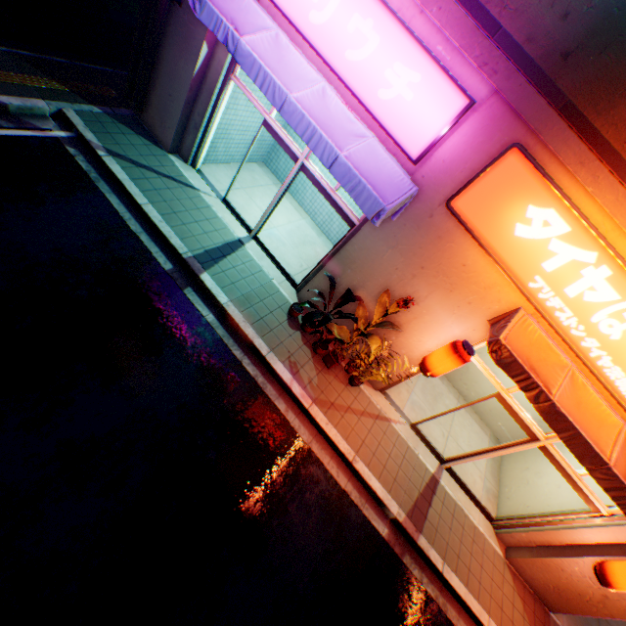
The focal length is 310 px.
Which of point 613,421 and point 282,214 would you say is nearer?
point 613,421

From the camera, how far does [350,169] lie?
16.9 ft

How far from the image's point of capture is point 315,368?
7.06 m

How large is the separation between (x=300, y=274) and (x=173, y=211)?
340cm

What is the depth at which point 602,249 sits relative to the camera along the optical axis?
4.43 m

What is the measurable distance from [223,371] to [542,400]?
5.45m

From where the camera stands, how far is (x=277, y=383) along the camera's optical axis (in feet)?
21.3

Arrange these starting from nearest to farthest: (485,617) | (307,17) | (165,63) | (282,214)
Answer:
(307,17), (485,617), (165,63), (282,214)

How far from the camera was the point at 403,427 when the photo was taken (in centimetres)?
771

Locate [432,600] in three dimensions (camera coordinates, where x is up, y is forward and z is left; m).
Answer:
(-5.50, 6.00, -2.30)

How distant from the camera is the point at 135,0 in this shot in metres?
19.1

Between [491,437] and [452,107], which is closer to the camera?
[452,107]

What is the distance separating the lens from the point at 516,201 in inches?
186

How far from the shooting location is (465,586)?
20.8ft

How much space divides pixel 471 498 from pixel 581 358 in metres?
4.76

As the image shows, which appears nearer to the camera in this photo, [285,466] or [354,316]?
[285,466]

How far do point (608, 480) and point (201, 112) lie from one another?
10.6 meters

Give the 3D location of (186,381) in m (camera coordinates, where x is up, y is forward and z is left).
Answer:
(-1.20, 5.45, 2.20)

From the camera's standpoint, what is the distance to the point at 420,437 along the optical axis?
7871mm

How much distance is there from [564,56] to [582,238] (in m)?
2.31

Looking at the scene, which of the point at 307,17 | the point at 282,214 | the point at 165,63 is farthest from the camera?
the point at 282,214

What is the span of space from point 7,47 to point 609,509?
51.3 ft

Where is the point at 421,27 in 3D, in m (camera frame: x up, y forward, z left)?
(4.41, 4.84, -1.67)
